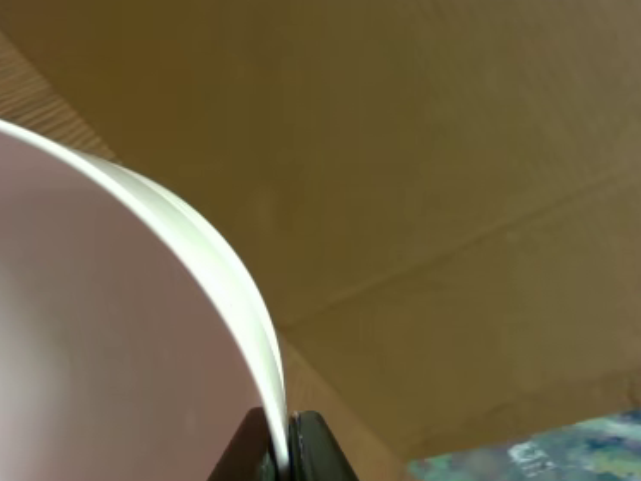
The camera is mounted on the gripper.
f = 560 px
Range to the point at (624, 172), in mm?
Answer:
Its depth is about 386 millimetres.
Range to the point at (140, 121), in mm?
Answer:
Its depth is about 437 millimetres.
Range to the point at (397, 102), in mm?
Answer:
Its depth is about 390 millimetres.
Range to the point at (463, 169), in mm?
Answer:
Its depth is about 407 millimetres.
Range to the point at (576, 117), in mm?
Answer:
Its depth is about 373 millimetres.
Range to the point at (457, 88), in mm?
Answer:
Its depth is about 377 millimetres.
